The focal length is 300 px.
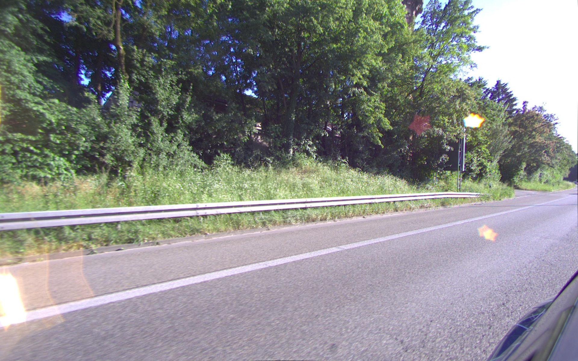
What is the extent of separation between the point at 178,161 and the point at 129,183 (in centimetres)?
217

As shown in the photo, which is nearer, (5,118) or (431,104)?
(5,118)

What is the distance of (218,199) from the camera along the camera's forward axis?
9.15 meters

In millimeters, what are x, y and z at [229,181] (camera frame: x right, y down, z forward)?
(-2134, 167, 11508)

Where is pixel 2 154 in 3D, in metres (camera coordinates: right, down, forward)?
(-8.14, -0.62, 8.61)

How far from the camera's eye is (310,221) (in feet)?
33.7

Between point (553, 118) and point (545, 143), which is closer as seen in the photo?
point (545, 143)

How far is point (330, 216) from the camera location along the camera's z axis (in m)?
11.0

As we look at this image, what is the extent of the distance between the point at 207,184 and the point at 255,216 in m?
2.74

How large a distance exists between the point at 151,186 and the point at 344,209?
7031 mm

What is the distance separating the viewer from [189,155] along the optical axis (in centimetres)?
1389

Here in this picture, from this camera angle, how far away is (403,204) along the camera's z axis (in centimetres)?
1440

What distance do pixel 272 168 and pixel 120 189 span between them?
6989 mm

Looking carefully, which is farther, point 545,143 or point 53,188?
point 545,143

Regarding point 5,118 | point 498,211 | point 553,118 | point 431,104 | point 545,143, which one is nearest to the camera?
point 5,118

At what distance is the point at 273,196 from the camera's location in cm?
1166

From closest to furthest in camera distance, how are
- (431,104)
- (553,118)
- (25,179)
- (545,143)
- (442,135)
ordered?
(25,179)
(431,104)
(442,135)
(545,143)
(553,118)

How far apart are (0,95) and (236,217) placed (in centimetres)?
785

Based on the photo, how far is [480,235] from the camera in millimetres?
8137

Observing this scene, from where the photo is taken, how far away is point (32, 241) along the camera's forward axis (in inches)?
226

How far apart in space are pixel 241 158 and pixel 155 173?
15.3 feet

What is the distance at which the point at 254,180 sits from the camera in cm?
1337

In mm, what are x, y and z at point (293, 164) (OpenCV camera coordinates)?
(446, -671, 16644)
